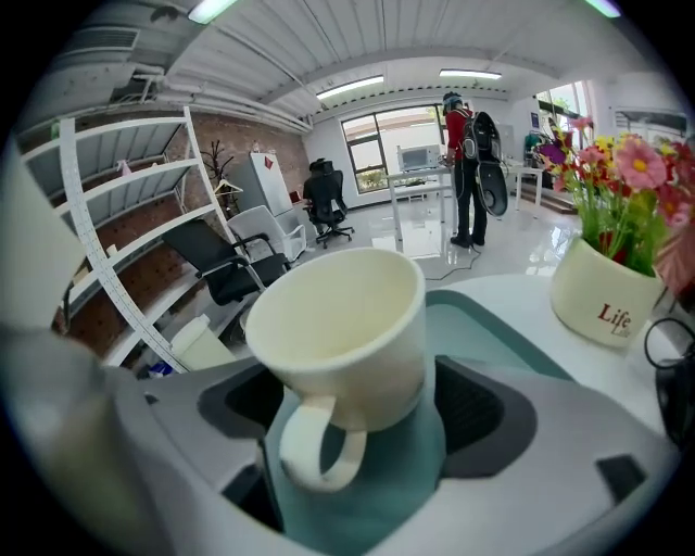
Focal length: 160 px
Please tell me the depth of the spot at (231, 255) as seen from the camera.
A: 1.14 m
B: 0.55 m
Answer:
A
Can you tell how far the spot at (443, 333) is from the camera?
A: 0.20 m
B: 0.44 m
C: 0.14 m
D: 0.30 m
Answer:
C
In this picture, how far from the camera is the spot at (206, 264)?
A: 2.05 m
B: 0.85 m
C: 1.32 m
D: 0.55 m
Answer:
B
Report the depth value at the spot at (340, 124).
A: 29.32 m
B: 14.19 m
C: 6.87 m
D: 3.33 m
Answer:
D
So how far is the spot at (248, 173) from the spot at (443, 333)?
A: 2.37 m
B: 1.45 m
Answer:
A
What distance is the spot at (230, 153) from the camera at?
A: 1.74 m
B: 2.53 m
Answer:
A
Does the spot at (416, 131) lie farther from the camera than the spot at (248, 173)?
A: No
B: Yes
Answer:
B
